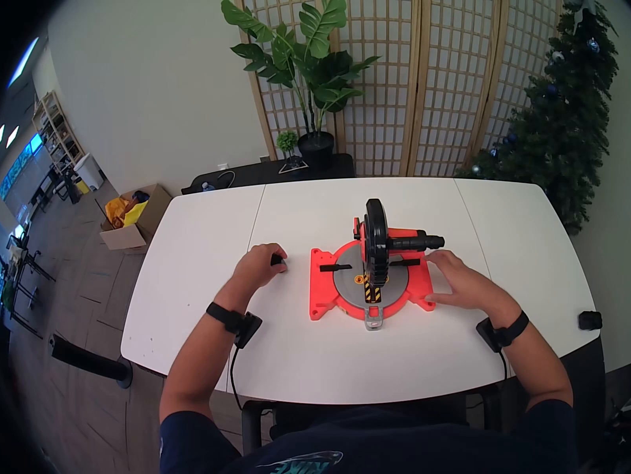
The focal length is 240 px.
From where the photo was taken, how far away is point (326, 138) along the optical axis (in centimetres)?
110.9

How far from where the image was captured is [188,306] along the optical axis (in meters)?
0.529

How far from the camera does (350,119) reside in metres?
1.139

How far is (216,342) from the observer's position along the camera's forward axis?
338mm

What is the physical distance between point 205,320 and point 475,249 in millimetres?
611

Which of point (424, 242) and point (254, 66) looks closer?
point (424, 242)

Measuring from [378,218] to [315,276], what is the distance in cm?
21.2

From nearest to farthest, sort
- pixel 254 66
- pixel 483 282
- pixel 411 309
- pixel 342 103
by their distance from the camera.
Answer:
pixel 483 282 → pixel 411 309 → pixel 254 66 → pixel 342 103

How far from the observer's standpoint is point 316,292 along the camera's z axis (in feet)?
1.561

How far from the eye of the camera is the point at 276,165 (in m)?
1.372

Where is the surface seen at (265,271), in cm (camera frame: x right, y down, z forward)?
(-9.3, 6.4, 44.4)

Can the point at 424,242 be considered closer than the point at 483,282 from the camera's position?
Yes

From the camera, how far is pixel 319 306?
462mm

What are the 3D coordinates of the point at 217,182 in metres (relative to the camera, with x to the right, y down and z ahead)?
(-0.565, -0.306, 1.281)

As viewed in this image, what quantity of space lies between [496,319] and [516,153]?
2.859 feet

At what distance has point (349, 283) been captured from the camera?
0.469 meters

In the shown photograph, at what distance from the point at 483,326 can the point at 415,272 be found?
0.178m

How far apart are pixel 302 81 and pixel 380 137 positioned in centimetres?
51.2

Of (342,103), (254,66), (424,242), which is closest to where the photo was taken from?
(424,242)

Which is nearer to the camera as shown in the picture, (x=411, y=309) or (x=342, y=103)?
(x=411, y=309)

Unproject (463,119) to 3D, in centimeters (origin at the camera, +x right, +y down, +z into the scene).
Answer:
(78.9, -65.7, 103.3)

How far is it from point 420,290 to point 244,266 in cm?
33.9

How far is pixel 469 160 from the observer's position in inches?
47.19
